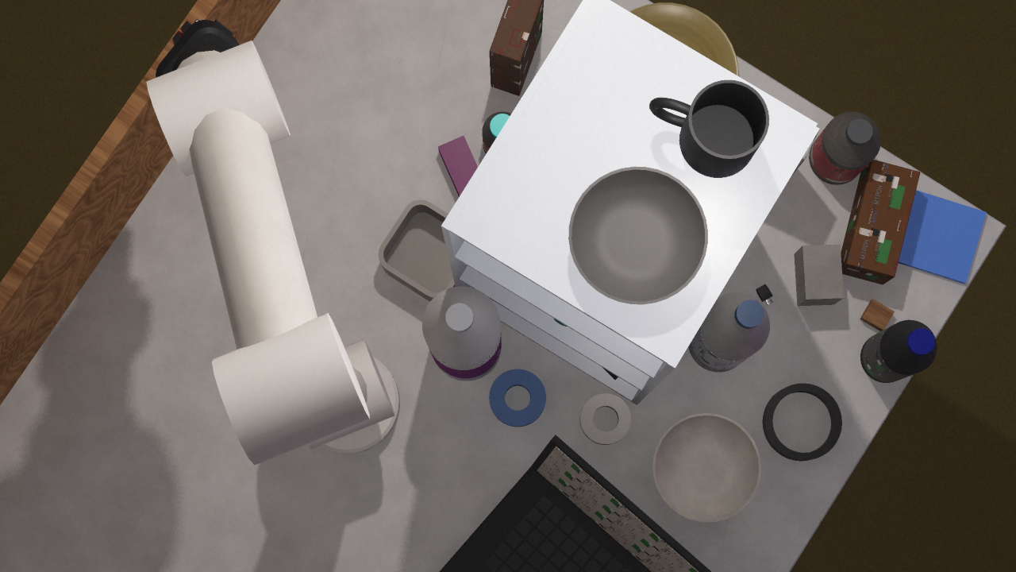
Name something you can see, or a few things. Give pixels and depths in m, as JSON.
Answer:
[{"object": "bottle", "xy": [730, 333], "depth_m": 1.997}]

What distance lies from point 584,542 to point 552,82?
0.680 m

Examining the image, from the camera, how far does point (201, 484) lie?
2.204 m

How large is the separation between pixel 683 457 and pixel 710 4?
3.999ft

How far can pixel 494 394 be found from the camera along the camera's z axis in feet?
7.216

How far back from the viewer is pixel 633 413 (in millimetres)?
2215

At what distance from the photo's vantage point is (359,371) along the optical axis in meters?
2.021

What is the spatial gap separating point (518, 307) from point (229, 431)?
42.3 cm

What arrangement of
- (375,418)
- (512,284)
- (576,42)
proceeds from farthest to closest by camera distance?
1. (375,418)
2. (512,284)
3. (576,42)

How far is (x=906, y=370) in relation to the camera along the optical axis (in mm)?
2078

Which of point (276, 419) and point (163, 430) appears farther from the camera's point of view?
point (163, 430)

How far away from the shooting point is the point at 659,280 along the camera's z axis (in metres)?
1.702

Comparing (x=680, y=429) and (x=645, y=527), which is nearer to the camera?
(x=645, y=527)

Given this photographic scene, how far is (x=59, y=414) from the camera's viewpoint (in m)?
2.216

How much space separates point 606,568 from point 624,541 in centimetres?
5.5

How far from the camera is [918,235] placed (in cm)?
223.6

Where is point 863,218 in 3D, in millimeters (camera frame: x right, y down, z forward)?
(435, -82, 2174)

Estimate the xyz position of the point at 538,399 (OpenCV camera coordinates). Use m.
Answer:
(0.038, 0.140, 2.199)
